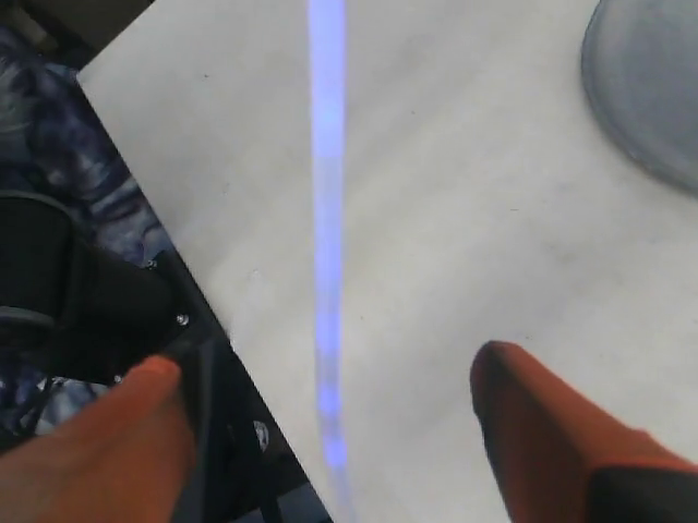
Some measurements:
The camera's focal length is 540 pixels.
Counting only the direction the gripper points, the stick at (328,218) is ahead of the jaw tips by 33.3 centimetres.
The in-plane displacement between the gripper axis and the plate at (654,76) amounts to 21.8 centimetres right and 4.6 centimetres up.
The axial distance from the jaws to the plate at (654,76) is 29.1 centimetres.
Aligning the TCP with the stick at (328,218) requires a shift to the left.
